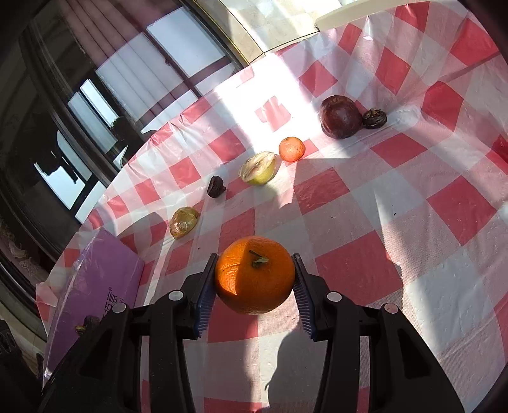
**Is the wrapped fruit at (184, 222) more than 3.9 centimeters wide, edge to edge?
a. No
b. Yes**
b

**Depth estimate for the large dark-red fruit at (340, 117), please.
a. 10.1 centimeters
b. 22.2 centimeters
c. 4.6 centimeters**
b

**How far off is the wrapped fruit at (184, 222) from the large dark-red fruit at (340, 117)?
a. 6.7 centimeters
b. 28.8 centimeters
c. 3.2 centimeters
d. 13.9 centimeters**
b

